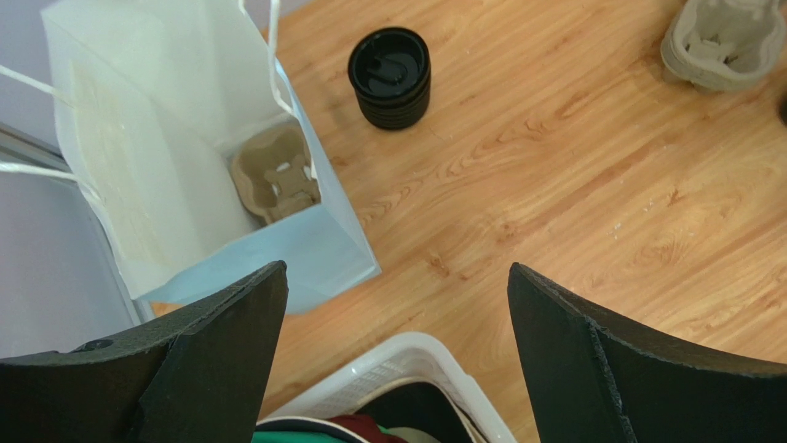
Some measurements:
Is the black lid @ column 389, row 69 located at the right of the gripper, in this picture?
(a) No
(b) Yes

a

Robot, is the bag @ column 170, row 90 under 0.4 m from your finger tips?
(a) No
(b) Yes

b

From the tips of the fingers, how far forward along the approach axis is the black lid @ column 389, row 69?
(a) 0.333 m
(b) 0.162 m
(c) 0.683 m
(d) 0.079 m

a

